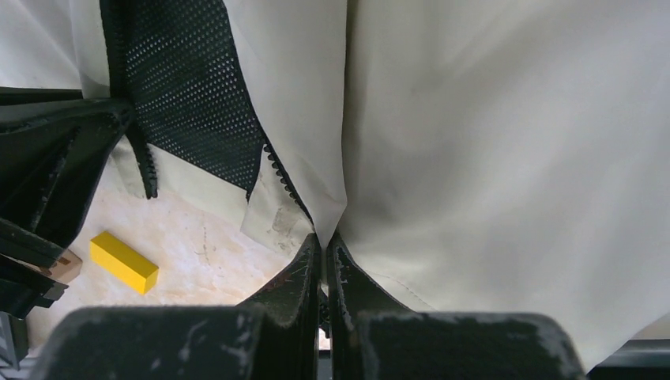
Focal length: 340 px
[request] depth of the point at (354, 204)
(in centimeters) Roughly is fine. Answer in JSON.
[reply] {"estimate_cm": 16}
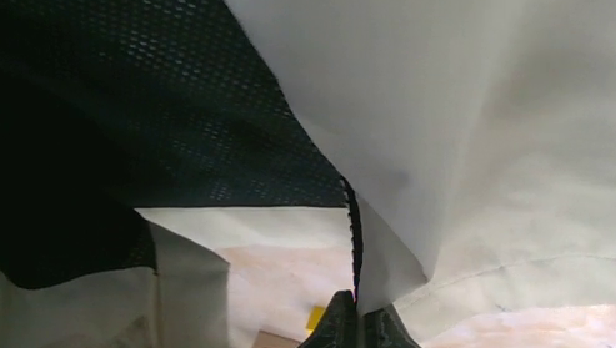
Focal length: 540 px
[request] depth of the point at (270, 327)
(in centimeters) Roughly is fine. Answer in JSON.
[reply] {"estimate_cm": 32}
